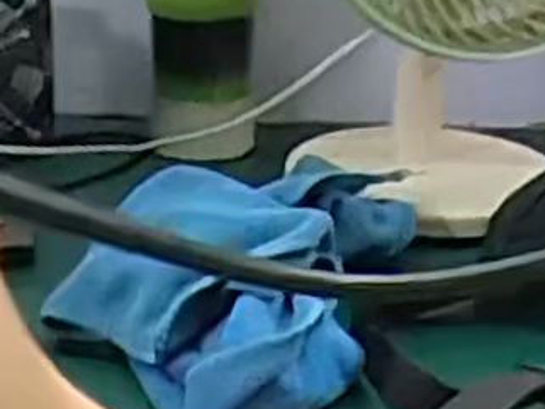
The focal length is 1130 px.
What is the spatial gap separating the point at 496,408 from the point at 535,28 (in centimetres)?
28.8

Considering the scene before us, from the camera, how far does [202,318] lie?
1.696ft

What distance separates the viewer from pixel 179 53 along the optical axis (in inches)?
32.50

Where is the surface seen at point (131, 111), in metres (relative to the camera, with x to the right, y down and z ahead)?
(-0.122, -0.081, 0.976)

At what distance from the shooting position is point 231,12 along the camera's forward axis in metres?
0.862

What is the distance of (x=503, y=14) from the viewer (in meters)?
0.686

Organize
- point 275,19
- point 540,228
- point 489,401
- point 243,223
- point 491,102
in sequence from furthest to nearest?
point 491,102
point 275,19
point 540,228
point 243,223
point 489,401

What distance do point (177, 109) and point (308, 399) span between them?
0.409 m

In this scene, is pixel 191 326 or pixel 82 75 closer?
pixel 191 326

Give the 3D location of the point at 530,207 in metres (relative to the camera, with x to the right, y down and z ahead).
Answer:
(0.141, 0.002, 0.626)

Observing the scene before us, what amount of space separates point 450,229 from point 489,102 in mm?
223

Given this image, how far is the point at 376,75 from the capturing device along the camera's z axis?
0.859 metres

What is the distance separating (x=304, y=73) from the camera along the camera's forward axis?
2.736 feet

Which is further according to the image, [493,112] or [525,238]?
[493,112]

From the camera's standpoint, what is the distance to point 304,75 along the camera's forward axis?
82.5 centimetres

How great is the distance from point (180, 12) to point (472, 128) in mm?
259

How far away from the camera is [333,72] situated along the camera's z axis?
33.26 inches

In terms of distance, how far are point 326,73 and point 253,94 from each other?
6.5 centimetres

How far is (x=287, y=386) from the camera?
485 mm

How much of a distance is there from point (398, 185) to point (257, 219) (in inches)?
6.62

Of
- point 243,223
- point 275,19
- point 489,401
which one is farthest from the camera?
point 275,19

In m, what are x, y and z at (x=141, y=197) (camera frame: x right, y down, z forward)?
(-0.069, -0.004, 0.595)

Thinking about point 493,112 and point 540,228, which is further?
point 493,112
